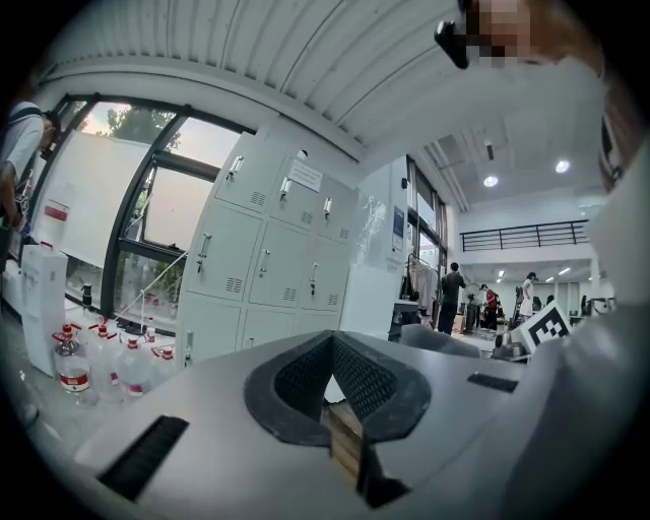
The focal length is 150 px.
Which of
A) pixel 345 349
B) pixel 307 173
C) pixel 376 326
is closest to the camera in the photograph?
pixel 345 349

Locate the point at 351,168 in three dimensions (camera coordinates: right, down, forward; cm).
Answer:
(31.9, -117.5, 180.1)

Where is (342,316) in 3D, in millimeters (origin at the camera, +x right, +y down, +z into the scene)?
(104, 388, 988)

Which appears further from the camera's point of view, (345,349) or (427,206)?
(427,206)

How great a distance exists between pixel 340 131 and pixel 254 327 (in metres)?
2.197

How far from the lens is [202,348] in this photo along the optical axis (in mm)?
538

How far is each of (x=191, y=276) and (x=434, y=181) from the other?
6.586 metres

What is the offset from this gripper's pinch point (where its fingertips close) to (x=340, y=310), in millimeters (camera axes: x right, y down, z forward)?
(82, 290, 874)

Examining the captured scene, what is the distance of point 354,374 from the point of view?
0.258 feet

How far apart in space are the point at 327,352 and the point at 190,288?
2.480 feet

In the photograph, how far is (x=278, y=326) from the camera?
0.755 metres

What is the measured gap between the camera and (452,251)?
4.780 meters

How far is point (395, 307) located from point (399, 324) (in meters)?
0.302

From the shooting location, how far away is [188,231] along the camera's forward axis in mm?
1154

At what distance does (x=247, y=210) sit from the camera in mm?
700

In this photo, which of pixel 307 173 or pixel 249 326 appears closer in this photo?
pixel 249 326

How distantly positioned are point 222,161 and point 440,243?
577.5cm

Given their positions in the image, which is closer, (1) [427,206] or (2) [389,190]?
(2) [389,190]

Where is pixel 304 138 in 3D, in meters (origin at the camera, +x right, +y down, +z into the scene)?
(-0.255, -1.334, 1.435)

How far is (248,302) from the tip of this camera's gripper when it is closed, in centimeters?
71.1

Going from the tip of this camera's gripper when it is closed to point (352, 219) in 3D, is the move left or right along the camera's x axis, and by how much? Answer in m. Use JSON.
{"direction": "right", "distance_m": 0.180}

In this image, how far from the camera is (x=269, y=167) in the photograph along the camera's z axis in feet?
2.512

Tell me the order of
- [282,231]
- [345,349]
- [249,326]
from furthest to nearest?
[282,231]
[249,326]
[345,349]

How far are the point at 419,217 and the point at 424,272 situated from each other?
1.761 meters

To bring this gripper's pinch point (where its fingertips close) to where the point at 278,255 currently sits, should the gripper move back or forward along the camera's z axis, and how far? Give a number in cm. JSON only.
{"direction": "forward", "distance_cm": 67.1}

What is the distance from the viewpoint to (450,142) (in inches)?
123.11

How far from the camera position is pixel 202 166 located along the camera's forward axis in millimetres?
1113
